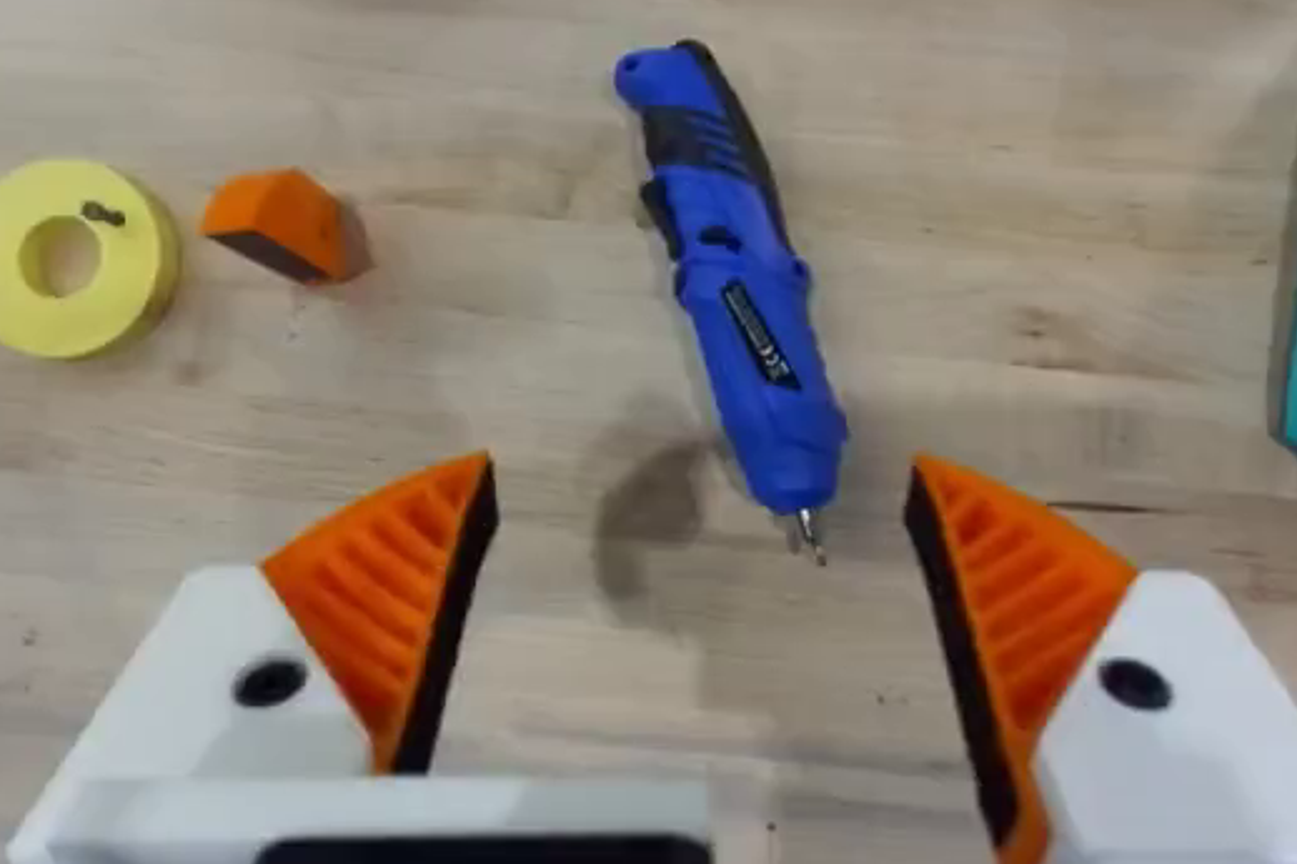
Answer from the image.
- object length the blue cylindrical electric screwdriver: 19.8 centimetres
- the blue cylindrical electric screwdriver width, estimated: 4.9 centimetres
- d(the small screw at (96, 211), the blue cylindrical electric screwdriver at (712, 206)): 26.1 centimetres
